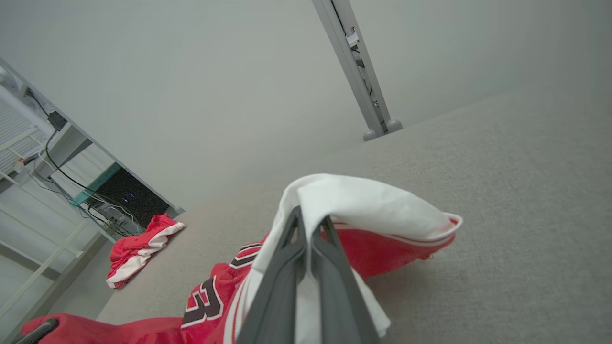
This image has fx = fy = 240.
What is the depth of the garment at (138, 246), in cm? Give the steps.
Physical size: about 7.3 cm
Opposite edges: (128, 236), (149, 258)
Size in the image = sqrt((149 - 128)^2 + (258 - 236)^2) = 30 px
Depth = focal length * physical size / size in the image = 240 * 7.3 / 30 = 58.4 cm
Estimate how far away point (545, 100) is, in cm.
28.5
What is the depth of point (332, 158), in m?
0.445
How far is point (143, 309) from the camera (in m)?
0.399
